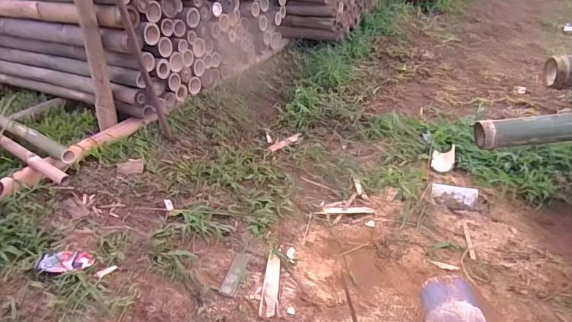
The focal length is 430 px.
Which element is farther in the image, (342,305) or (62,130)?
(62,130)

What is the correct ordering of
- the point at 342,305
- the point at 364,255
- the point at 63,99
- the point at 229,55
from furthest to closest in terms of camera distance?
the point at 229,55 > the point at 63,99 > the point at 364,255 > the point at 342,305

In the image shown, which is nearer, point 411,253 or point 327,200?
point 411,253

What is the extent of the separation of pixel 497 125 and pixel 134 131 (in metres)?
1.325

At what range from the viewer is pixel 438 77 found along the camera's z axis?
2.367m

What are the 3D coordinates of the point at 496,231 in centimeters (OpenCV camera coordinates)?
(59.9, 20.1, 122.7)

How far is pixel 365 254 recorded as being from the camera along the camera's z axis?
3.767 ft

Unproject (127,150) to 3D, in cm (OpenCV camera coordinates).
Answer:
(-60.3, -3.9, 160.6)

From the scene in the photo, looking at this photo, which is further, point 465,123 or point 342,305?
point 465,123

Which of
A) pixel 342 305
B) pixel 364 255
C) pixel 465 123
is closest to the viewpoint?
pixel 342 305

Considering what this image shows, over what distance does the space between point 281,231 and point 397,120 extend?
82.0 cm

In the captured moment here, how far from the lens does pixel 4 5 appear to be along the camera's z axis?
2.180m

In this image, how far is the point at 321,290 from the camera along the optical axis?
103.6 centimetres

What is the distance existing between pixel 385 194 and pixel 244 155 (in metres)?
0.521

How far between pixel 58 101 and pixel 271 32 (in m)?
1.227

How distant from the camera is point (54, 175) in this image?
1.336 meters

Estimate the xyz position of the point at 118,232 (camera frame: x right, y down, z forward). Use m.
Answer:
(-0.469, 0.200, 1.189)

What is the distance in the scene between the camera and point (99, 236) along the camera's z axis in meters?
1.183

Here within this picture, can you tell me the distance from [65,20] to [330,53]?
56.38 inches

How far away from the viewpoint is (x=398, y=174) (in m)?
1.444

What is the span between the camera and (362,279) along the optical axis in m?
1.071

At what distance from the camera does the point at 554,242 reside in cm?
118.9

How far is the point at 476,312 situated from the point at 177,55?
5.098 ft
